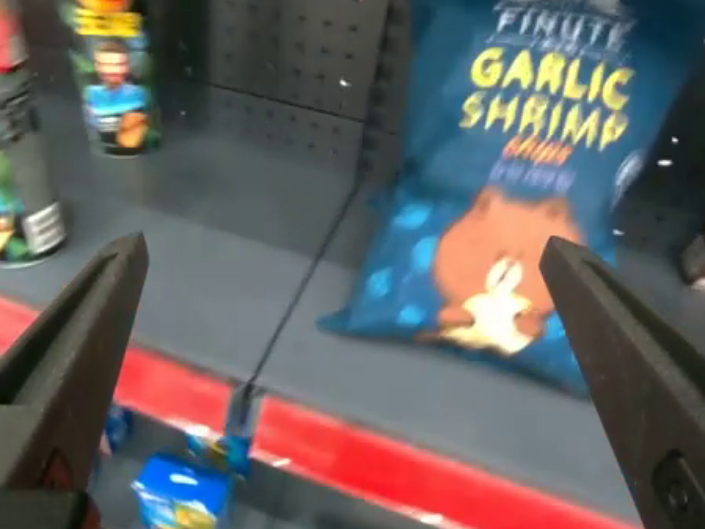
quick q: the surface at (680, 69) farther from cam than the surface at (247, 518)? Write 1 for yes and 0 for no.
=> 0
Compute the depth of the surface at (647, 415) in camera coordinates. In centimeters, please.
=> 9.1 cm.
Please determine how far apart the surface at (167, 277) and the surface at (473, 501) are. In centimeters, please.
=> 25.9 cm.
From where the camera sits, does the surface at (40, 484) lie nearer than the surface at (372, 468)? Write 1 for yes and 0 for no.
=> 1
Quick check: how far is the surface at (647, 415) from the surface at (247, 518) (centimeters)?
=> 65.7 cm.
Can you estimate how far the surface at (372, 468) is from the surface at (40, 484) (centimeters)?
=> 27.2 cm.
